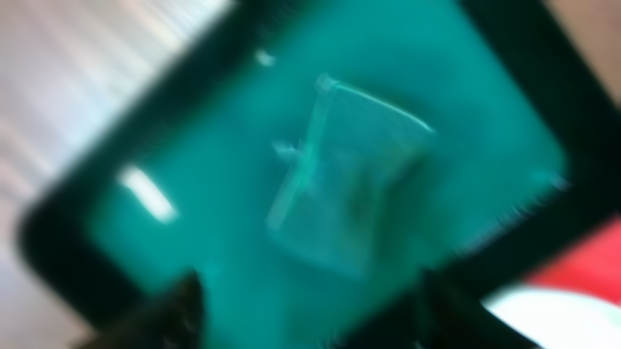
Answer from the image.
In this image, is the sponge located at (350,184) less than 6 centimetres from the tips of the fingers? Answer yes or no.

no

